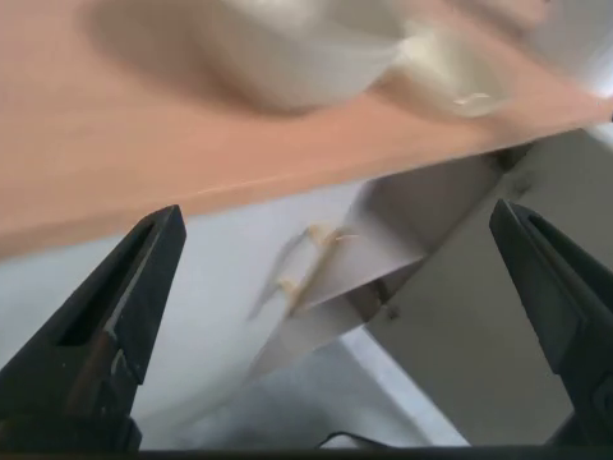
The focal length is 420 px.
* **the spot at pixel (304, 371) depth estimate (centimeters):** 103.0
* **the spot at pixel (316, 385) depth estimate (centimeters):** 102.4
* **the spot at pixel (27, 193) depth estimate (centimeters):** 18.7
* **the spot at pixel (212, 433) depth estimate (centimeters):** 86.8
* **the spot at pixel (271, 401) depth estimate (centimeters):** 95.5
* **the spot at pixel (322, 383) depth estimate (centimeters):** 103.3
